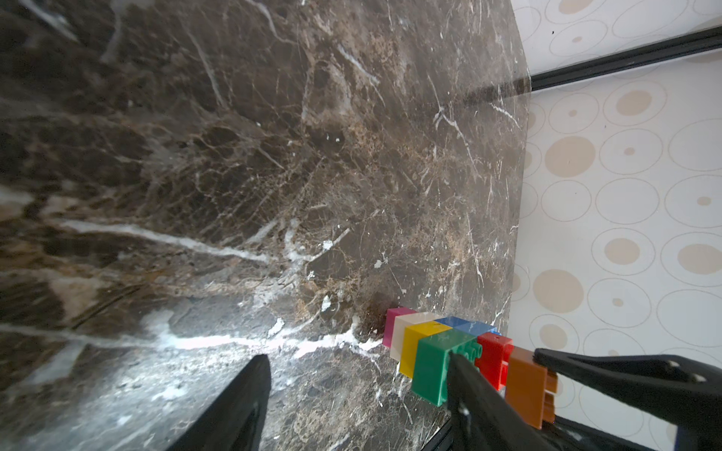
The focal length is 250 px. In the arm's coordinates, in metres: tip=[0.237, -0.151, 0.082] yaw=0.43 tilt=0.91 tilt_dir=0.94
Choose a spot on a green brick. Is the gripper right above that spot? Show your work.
Green brick: at (455, 342)
Spot straight below the gripper: (260, 314)
Error right in the picture ~ 0.103 m
Error up in the picture ~ -0.031 m
Picture right, in the arm's axes = (cos(yaw), sin(yaw)) = (cos(0.43), sin(0.43)) = (0.909, 0.417)
Picture up, in the arm's axes = (-sin(yaw), cos(yaw)) = (-0.417, 0.909)
Move = error right * picture right + error up * picture up = 0.103 * (0.909, 0.417) + (-0.031) * (-0.417, 0.909) = (0.107, 0.015) m
New position = tip + move = (0.237, -0.151) + (0.107, 0.015) = (0.344, -0.136) m
Length of the move = sqrt(0.107**2 + 0.015**2) = 0.108 m
Lined up (within 0.02 m)? 0.108 >= 0.02, so no
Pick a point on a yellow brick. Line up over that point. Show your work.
Yellow brick: at (419, 331)
Spot straight below the gripper: (260, 314)
Error right in the picture ~ 0.093 m
Error up in the picture ~ -0.027 m
Picture right, in the arm's axes = (cos(yaw), sin(yaw)) = (cos(0.43), sin(0.43)) = (0.909, 0.417)
Picture up, in the arm's axes = (-sin(yaw), cos(yaw)) = (-0.417, 0.909)
Move = error right * picture right + error up * picture up = 0.093 * (0.909, 0.417) + (-0.027) * (-0.417, 0.909) = (0.096, 0.014) m
New position = tip + move = (0.237, -0.151) + (0.096, 0.014) = (0.333, -0.137) m
Length of the move = sqrt(0.096**2 + 0.014**2) = 0.097 m
Lined up before moving (within 0.02 m)? 0.097 >= 0.02, so no
